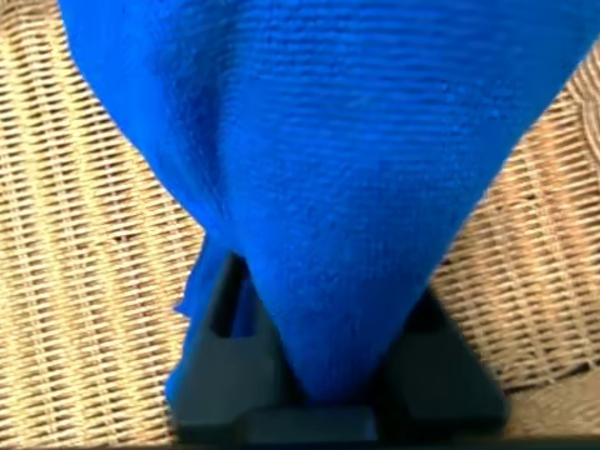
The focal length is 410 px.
The picture puts the basket floor seen at (20,250) at a depth of 21.0 cm.
Going straight from the surface at (539,204) to the basket floor seen at (20,250) covers 28.8 cm.
Looking through the camera, the surface at (590,70) is about 22.8 cm away.
